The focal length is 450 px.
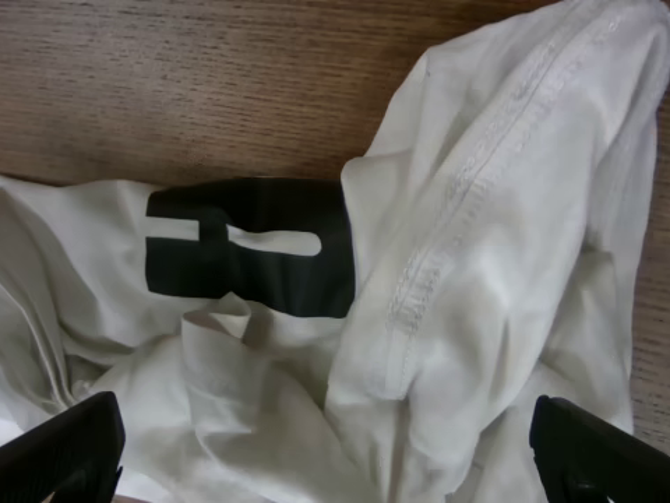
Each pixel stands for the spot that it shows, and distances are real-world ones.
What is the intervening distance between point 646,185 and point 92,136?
0.194 metres

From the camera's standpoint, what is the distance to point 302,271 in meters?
0.146

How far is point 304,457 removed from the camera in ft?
0.470

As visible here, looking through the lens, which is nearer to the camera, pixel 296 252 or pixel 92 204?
pixel 296 252

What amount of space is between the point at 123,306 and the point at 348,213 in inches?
4.04

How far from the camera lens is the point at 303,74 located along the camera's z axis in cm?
15.4

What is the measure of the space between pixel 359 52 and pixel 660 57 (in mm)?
84

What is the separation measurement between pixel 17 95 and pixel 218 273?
11.4cm

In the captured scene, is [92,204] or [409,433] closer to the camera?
[409,433]

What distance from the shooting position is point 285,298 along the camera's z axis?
0.500ft

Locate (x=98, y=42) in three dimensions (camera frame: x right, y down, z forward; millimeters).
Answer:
(-88, -78, 167)

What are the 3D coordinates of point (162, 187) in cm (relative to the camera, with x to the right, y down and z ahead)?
(-6.7, -2.5, 17.7)

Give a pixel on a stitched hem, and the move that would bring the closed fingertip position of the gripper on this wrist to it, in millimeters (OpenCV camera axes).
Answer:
(480,182), offset (36, -52, 18)

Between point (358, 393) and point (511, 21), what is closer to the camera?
point (511, 21)

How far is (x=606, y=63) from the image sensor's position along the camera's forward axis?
97 mm

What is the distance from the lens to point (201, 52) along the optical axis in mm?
159

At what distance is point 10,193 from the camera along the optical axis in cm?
18.5

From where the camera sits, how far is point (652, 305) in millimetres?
150
